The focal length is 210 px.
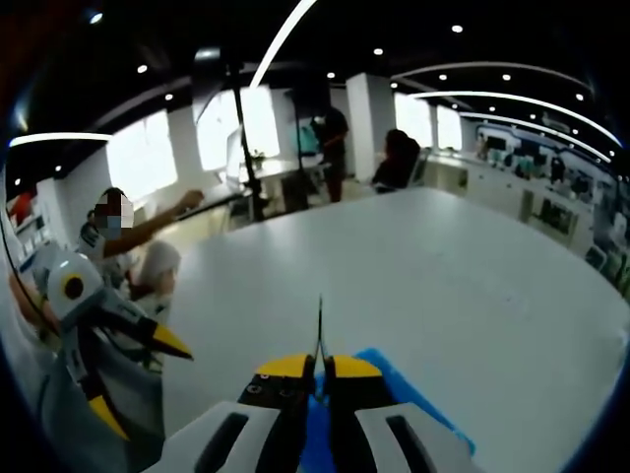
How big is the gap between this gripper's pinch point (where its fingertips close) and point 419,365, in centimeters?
18.1

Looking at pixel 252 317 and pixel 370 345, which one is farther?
pixel 252 317

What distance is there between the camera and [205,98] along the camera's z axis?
0.533 metres

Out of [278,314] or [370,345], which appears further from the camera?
[278,314]

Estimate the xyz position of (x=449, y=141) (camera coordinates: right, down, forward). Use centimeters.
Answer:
(350.4, -293.7, 414.3)

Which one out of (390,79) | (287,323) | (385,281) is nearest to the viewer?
(287,323)

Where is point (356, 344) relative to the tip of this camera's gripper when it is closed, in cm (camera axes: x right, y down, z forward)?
(5.1, 6.7, 14.2)

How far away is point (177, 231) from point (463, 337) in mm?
3806

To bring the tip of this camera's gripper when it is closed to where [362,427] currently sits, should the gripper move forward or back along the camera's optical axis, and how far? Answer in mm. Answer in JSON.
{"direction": "back", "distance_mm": 80}

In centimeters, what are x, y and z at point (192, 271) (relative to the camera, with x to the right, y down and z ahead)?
(-32.5, 5.0, 47.2)

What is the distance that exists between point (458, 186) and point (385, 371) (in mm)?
3137

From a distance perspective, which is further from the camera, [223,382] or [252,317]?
[252,317]

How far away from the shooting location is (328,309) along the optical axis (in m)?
0.333

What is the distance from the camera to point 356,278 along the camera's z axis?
39.5 centimetres

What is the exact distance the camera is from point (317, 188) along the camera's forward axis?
2321 millimetres

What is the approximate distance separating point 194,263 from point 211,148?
3621 millimetres

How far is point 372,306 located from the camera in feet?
1.071

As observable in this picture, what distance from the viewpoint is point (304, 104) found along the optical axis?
1.392 metres

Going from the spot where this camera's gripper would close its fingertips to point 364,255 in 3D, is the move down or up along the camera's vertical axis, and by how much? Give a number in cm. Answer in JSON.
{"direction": "up", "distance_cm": 5.3}

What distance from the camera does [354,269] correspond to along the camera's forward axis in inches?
16.63

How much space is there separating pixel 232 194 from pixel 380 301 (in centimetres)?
61.7

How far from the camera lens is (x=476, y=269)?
36.3cm

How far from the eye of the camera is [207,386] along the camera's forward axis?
0.212 m

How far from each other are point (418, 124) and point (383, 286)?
197.65 inches

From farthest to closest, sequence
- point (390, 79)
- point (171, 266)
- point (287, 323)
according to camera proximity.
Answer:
point (390, 79) → point (171, 266) → point (287, 323)

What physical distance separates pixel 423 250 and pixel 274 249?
0.373 metres

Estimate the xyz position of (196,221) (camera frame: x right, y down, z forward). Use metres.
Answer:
(-2.143, -0.547, 3.230)
